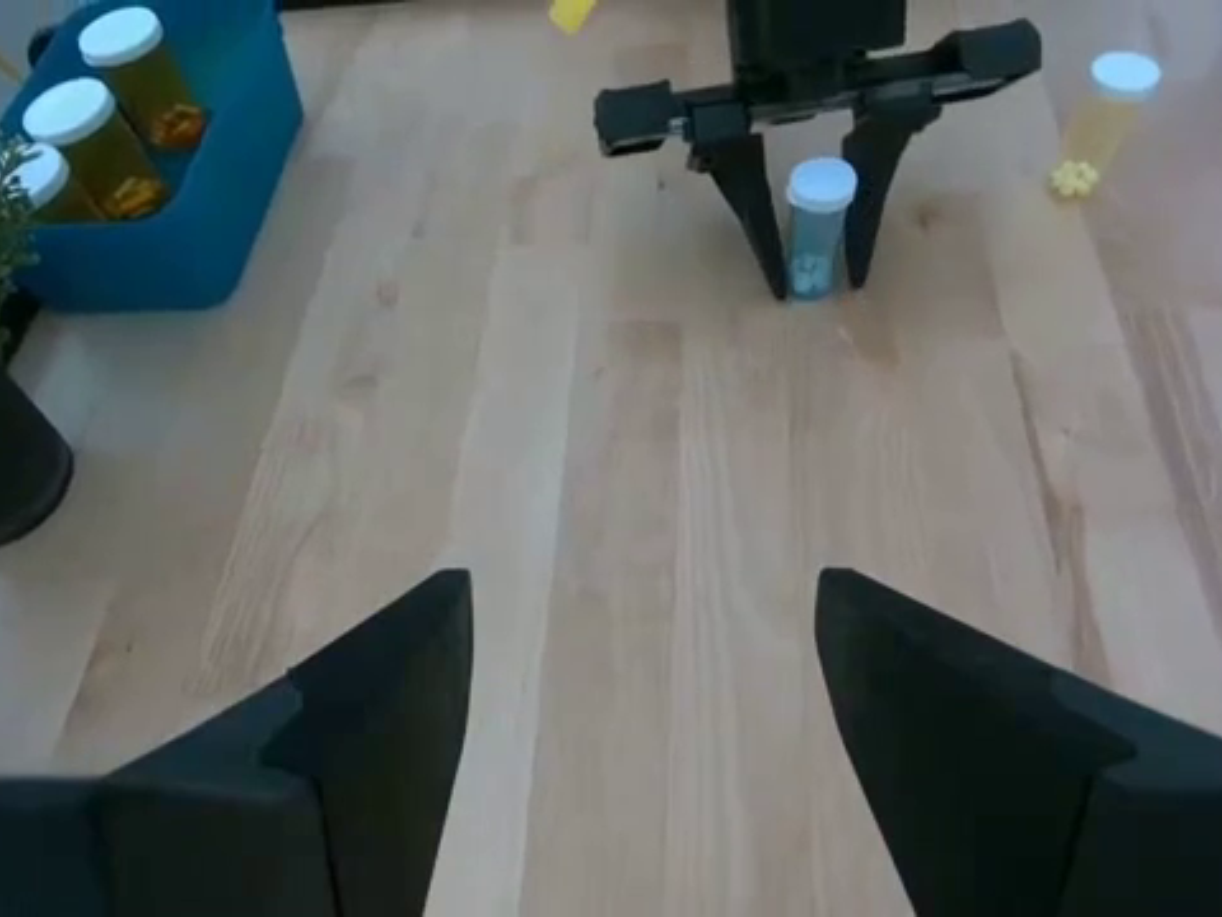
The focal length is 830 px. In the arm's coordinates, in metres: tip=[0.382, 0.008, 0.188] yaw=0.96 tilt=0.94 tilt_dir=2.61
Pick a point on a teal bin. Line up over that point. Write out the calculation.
Teal bin: at (156, 263)
Where the gripper would land: (676, 852)
Gap right in the image ≈ -0.228 m
Gap up in the image ≈ 0.254 m
Image right, in the arm's axes = (cos(yaw), sin(yaw)) = (cos(0.96), sin(0.96)) = (0.574, 0.819)
Image up, in the arm's axes = (-sin(yaw), cos(yaw)) = (-0.819, 0.574)
Move = gap right × image right + gap up × image up = -0.228 × (0.574, 0.819) + 0.254 × (-0.819, 0.574) = (-0.339, -0.041) m
Target = tip + move = (0.382, 0.008) + (-0.339, -0.041) = (0.043, -0.033) m
Distance to move = √((-0.339)² + (-0.041)²) = 0.341 m
Already lined up (within 0.02 m)? 0.341 ≥ 0.02, so no
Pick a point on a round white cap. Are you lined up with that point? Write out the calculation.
Round white cap: at (1123, 72)
Where the gripper would land: (676, 852)
Gap right in the image ≈ 0.207 m
Gap up in the image ≈ 0.281 m
Image right, in the arm's axes = (cos(yaw), sin(yaw)) = (cos(0.96), sin(0.96)) = (0.574, 0.819)
Image up, in the arm's axes = (-sin(yaw), cos(yaw)) = (-0.819, 0.574)
Move = gap right × image right + gap up × image up = 0.207 × (0.574, 0.819) + 0.281 × (-0.819, 0.574) = (-0.111, 0.331) m
Target = tip + move = (0.382, 0.008) + (-0.111, 0.331) = (0.271, 0.339) m
Distance to move = √((-0.111)² + 0.331²) = 0.349 m
Lined up (within 0.02 m)? 0.349 ≥ 0.02, so no
